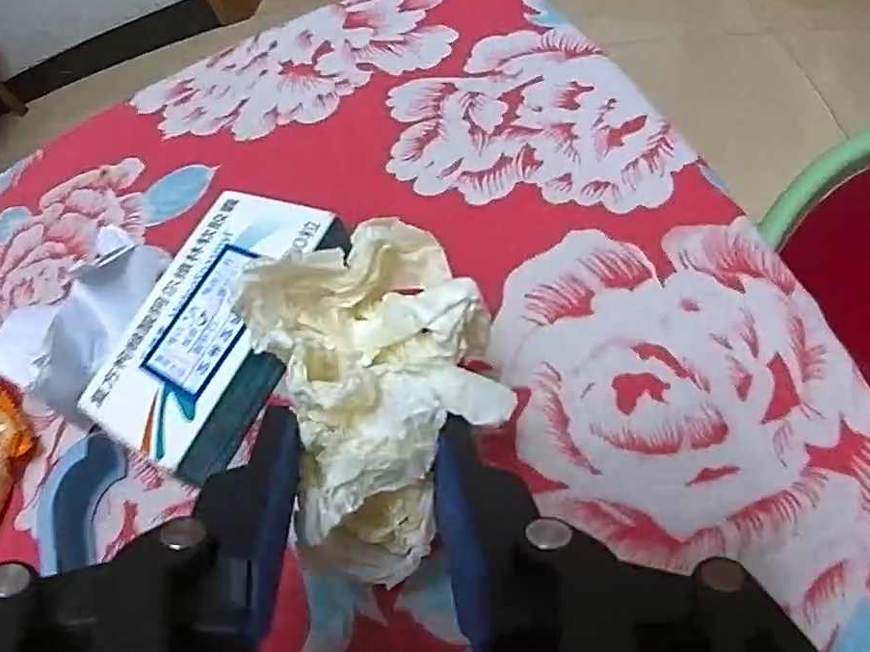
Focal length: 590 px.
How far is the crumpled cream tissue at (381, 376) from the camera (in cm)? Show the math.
Real size ~ 7.0 cm
Endpoints: (348, 250), (429, 552)
Apparent size = sqrt((429 - 348)**2 + (552 - 250)**2) = 313 px
Distance from the camera = focal length * real size / apparent size = 590 * 7.0 / 313 = 13.2 cm
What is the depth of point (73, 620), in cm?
6.4
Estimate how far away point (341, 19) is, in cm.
29.0
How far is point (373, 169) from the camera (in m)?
0.212
